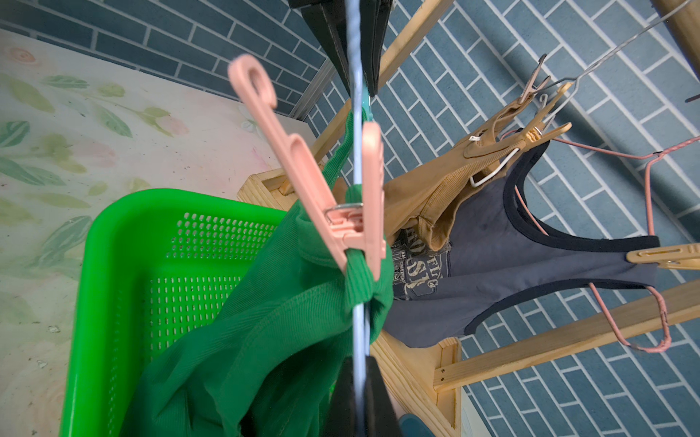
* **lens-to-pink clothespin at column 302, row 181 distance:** 6.7 cm
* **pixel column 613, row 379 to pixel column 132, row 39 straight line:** 109.6 cm
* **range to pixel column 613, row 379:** 49.0 cm
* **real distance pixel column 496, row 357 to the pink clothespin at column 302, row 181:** 57.7 cm
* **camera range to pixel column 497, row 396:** 60.6 cm
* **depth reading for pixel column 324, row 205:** 7.5 cm
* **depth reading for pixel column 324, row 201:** 7.5 cm
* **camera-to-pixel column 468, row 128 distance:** 56.3 cm
